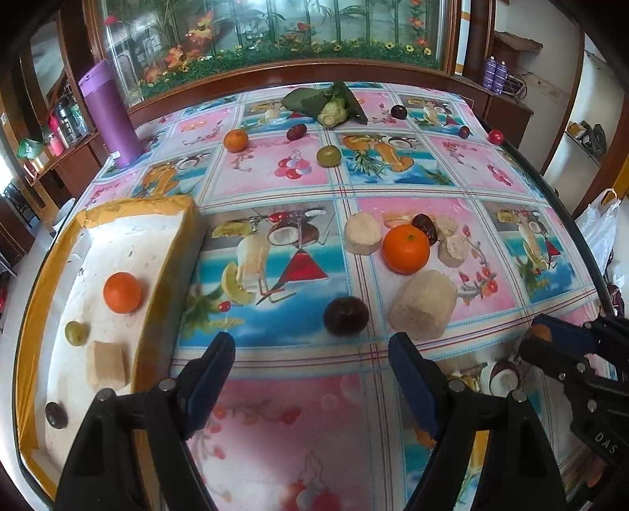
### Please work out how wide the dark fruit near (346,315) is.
2.7 centimeters

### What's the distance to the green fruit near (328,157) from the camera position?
23.1 centimeters

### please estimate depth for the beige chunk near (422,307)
11.9 centimeters

